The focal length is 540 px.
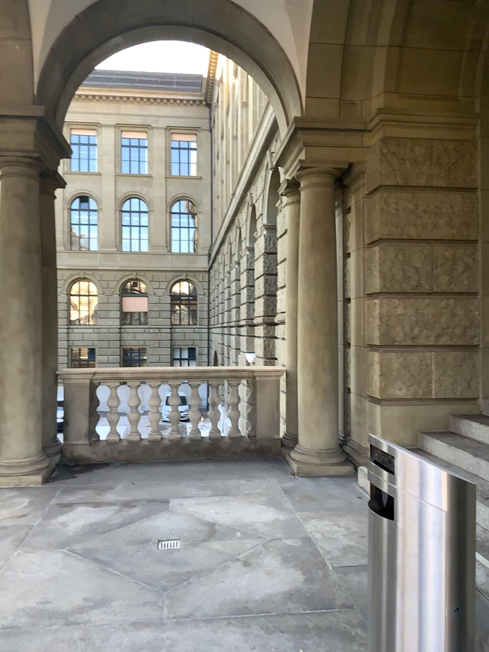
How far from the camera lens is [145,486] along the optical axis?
194 inches

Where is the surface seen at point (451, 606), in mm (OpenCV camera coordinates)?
(700, 971, 1827)

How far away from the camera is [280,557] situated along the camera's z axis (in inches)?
133

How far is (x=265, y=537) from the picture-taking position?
3.69 meters

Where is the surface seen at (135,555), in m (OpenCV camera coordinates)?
(-0.68, 1.49, 3.41)

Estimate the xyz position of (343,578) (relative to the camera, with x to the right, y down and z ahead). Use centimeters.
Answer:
(57, 149, 310)

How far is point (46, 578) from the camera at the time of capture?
310 centimetres

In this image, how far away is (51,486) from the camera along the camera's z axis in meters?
4.90

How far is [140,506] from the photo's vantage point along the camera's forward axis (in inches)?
170

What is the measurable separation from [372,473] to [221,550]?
1337 mm

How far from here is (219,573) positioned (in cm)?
317

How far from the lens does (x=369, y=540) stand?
11.8 feet

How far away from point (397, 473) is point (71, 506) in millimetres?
3286

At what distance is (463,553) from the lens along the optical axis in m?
1.80
